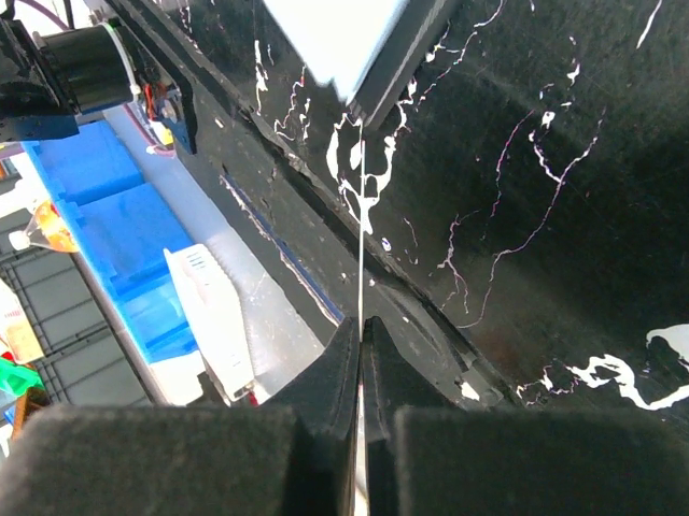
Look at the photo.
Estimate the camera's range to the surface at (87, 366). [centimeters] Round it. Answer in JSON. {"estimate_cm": 218}
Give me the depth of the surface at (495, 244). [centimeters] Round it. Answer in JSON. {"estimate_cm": 16}
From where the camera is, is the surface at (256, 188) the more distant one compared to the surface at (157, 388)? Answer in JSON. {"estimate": false}
